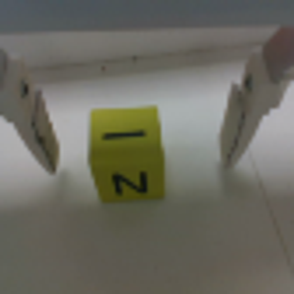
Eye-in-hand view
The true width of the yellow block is three centimetres.
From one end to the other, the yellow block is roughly five centimetres.
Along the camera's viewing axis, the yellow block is seventeen centimetres out.
